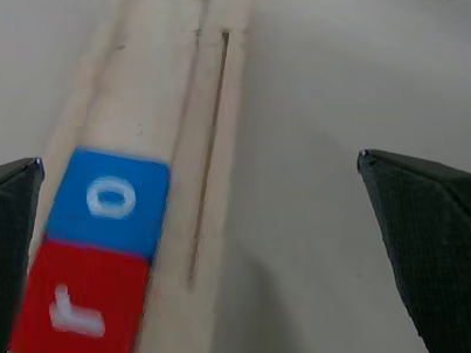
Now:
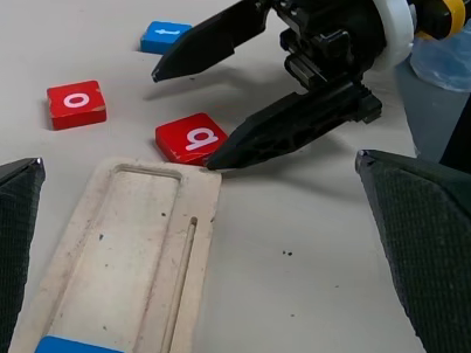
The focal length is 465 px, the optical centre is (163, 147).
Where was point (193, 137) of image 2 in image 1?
out of view
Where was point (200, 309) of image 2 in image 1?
[365, 26]
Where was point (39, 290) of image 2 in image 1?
out of view
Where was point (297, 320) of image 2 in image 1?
[446, 49]
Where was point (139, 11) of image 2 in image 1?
out of view
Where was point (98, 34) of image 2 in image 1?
out of view
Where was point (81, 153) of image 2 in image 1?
out of view
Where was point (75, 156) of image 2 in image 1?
out of view
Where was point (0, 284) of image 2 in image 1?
on the gripper
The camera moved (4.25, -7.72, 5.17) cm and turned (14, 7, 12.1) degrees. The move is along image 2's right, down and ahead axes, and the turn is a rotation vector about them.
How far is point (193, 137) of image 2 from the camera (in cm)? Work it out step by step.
Match in image 1: out of view, so can't triangulate
Depth by eye ≈ 23.7 cm
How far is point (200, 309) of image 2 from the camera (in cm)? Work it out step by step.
Match in image 1: (365, 26)
Lens distortion: small
Corrected for the turn = (365, 26) rotated by (-14, -7, -12.1) degrees = (279, 114)
Parallax in y = 114 − 309 = -195 px
Pixels from centre = 114 − 147 = -33 px
Depth = (focal length × move down − pixels from centre × move ahead) / parallax = (465 × (-7.72) − (-33) × 5.17) / (-195) = (-3589.8 − (-170.61)) / (-195) = -3419.19 / (-195) = 17.5 cm
